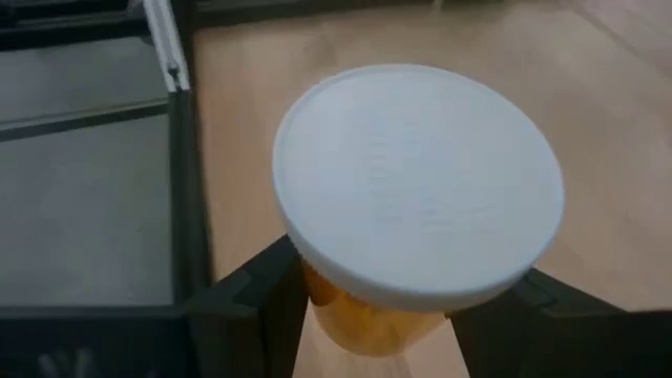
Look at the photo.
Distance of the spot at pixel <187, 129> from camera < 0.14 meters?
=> No
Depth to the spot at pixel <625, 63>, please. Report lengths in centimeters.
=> 36.7 centimeters
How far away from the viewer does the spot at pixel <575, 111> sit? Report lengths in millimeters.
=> 314 millimeters
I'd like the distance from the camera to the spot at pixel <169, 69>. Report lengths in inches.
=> 11.6 inches
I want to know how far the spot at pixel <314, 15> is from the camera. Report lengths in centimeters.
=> 39.3 centimeters
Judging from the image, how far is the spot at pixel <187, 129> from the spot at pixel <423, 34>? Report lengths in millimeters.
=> 278 millimeters
